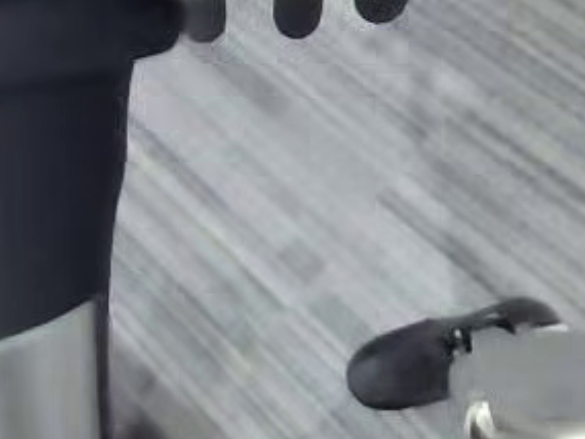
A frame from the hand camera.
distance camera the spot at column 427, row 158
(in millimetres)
575

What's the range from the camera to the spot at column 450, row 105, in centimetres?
57.3

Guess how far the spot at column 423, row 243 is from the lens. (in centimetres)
57.2

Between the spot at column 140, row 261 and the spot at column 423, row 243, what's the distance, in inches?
11.3

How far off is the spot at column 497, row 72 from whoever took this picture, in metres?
0.564

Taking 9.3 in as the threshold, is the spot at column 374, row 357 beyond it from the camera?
yes

